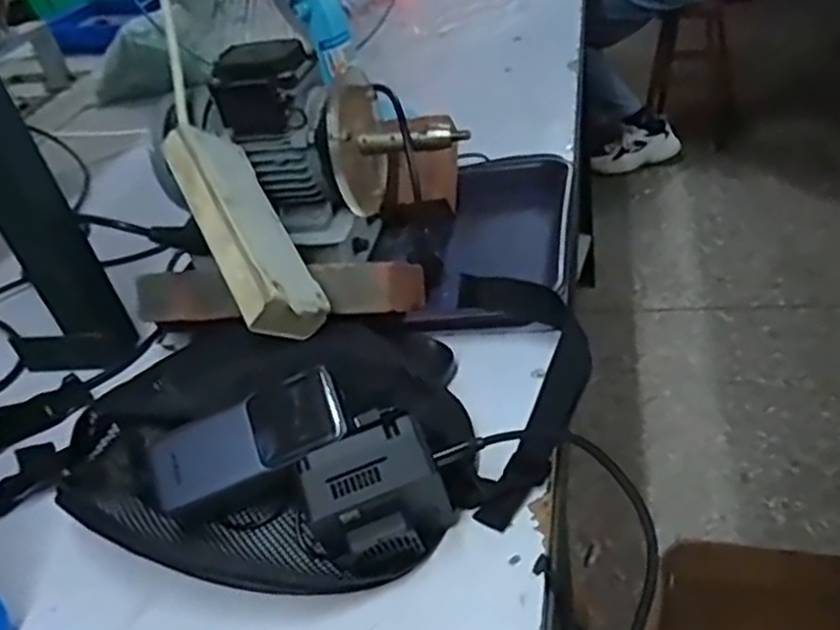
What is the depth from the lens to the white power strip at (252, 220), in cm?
55.1
